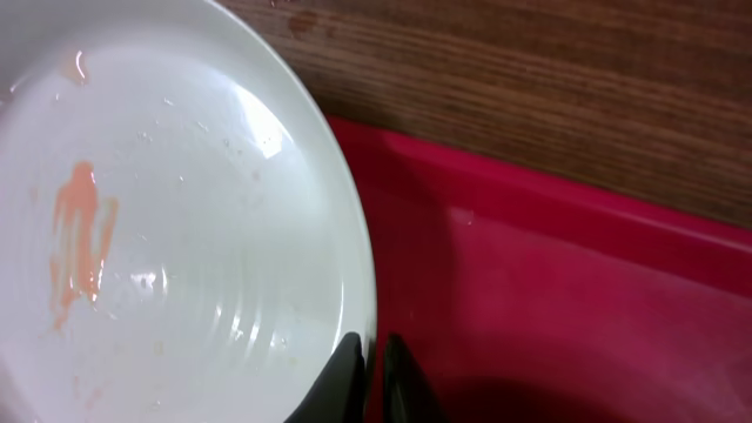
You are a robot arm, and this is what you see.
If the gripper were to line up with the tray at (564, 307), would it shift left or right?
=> right
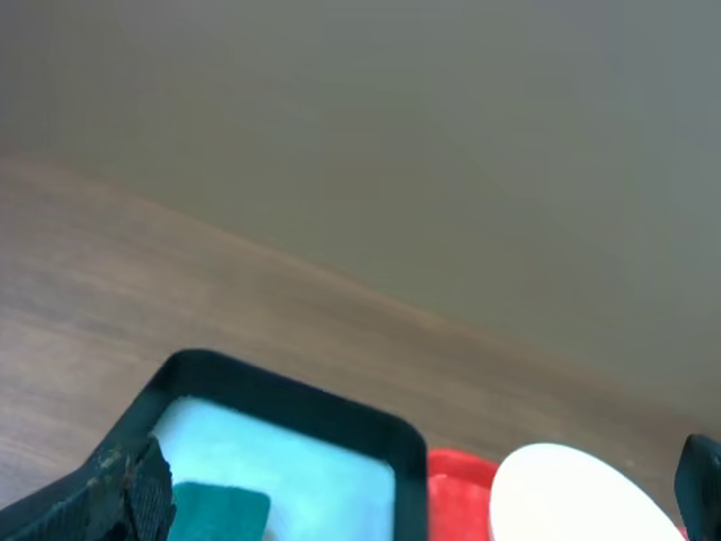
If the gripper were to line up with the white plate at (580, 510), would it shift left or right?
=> right
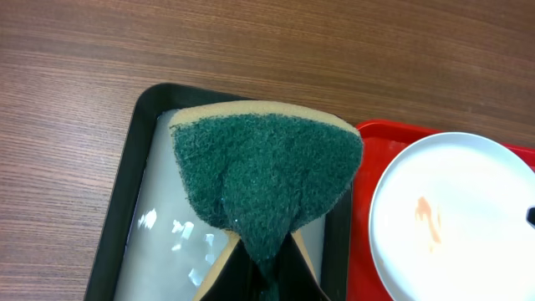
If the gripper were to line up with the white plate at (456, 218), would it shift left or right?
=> right
